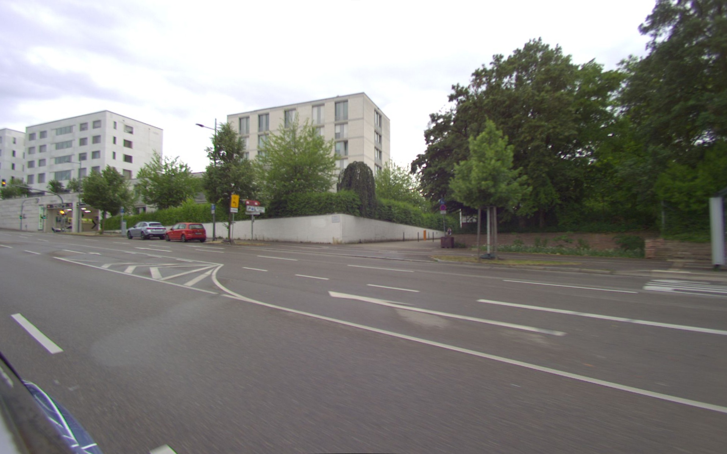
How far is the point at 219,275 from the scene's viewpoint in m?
11.9

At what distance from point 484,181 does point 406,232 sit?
1115 inches

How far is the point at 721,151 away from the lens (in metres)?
15.4

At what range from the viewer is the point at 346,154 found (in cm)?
7367

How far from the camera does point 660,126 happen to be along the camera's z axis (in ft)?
58.2

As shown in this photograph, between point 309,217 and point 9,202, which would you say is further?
point 9,202

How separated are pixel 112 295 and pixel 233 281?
294 cm

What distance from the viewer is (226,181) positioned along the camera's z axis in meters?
30.1

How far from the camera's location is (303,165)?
31.7m

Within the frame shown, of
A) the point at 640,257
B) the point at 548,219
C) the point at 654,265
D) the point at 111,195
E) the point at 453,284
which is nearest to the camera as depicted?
the point at 453,284

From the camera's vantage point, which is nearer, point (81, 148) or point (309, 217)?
point (309, 217)

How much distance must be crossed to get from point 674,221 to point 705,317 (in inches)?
538

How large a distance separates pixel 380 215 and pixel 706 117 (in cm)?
2440

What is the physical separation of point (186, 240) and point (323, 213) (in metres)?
10.9

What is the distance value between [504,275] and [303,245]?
21046 mm

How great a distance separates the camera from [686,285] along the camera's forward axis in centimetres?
989

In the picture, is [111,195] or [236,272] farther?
[111,195]

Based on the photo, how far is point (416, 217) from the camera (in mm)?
46956

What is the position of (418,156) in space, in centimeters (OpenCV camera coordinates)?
(473, -523, 2946)

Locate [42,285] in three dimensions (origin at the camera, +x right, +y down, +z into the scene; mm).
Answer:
(-8476, 1552, 10147)

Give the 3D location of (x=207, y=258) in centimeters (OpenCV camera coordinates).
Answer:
(-720, 154, 1813)

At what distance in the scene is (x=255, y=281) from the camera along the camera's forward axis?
1066cm

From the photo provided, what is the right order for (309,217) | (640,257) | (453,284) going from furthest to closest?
(309,217) > (640,257) > (453,284)
